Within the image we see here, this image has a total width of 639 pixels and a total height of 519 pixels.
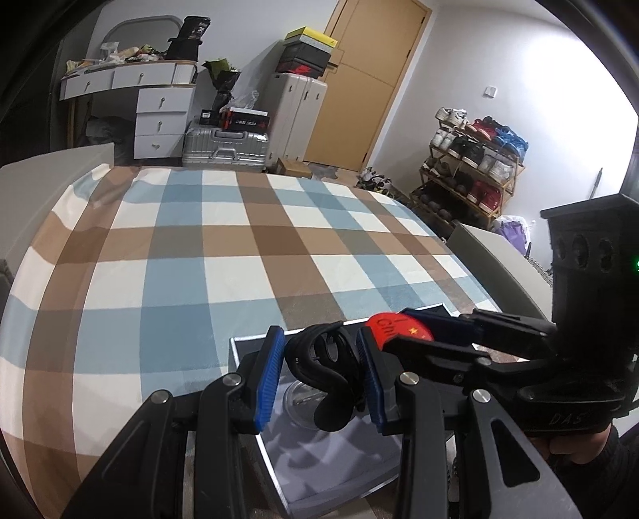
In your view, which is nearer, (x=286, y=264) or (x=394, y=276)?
(x=286, y=264)

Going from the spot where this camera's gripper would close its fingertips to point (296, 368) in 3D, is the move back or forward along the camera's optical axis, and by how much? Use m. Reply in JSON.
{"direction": "back", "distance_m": 0.032}

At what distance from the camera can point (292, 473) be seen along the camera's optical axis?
0.391 ft

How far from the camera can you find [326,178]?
1.938m

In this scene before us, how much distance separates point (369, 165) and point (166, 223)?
2.473 meters

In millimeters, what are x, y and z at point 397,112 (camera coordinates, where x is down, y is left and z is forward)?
(-1607, -777, 1991)

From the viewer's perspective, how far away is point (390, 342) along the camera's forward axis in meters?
0.109

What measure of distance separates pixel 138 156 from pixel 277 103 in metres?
0.940

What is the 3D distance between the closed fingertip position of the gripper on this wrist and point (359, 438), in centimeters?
9.5

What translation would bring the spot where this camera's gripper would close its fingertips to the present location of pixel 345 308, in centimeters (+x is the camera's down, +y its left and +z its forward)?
(0.2, -2.7, 12.3)

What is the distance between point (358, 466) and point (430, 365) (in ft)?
0.345

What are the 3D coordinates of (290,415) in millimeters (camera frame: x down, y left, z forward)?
(99, 21, 151)

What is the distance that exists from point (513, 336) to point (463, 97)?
2.166 metres

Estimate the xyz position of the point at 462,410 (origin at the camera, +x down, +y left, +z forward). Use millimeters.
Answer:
(46, -47, 63)

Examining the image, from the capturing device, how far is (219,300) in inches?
8.22

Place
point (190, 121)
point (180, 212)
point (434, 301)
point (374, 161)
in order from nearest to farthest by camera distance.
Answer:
point (180, 212) → point (434, 301) → point (190, 121) → point (374, 161)

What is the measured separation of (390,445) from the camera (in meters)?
0.150

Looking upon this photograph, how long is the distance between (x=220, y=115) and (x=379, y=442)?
59.67 inches

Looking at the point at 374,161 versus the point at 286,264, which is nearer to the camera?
the point at 286,264

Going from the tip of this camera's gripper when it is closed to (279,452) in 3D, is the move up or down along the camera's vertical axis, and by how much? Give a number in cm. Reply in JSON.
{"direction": "down", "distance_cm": 8.3}

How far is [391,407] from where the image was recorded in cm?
6.8

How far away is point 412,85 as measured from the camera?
175.6 centimetres

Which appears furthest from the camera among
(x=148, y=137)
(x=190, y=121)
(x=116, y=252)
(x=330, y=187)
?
(x=190, y=121)

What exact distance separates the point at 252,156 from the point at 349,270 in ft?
3.921

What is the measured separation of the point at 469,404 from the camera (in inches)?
2.42

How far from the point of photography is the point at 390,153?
216.3cm

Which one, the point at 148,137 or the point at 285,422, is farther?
the point at 148,137
